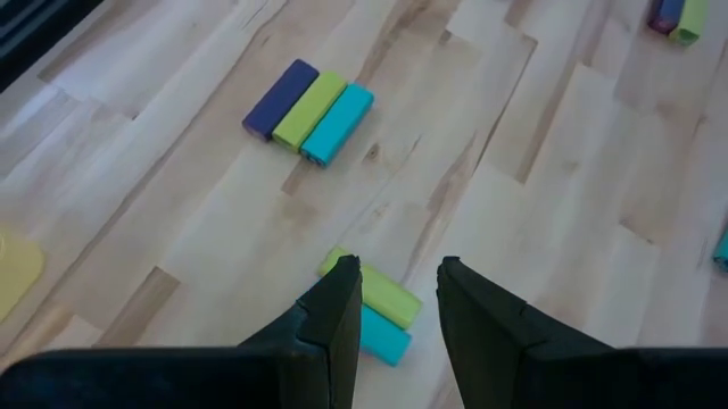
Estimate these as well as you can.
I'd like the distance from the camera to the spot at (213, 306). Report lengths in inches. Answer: Maybe 10.3 inches.
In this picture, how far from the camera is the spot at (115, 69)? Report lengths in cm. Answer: Somewhere near 30.6 centimeters.
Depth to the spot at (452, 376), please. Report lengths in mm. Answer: 267 millimeters or so.
